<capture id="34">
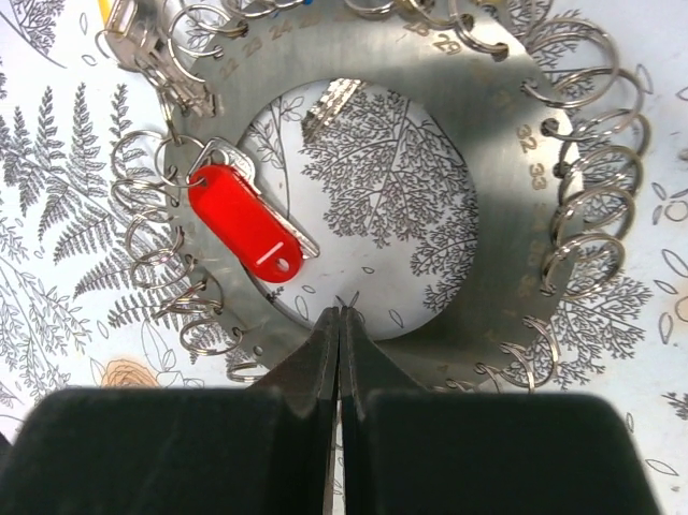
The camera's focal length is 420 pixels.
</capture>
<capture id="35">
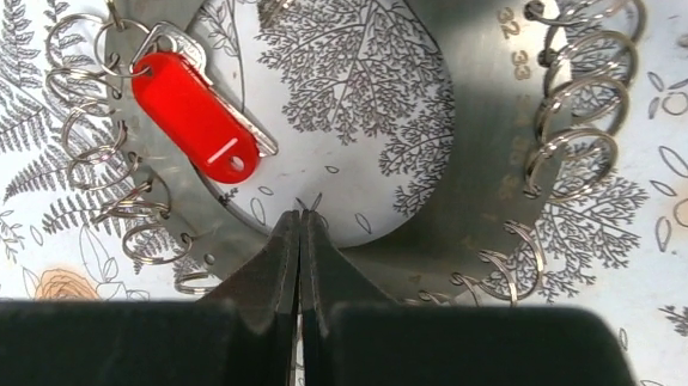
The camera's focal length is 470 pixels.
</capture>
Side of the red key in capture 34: left.
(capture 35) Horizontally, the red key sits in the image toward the left.
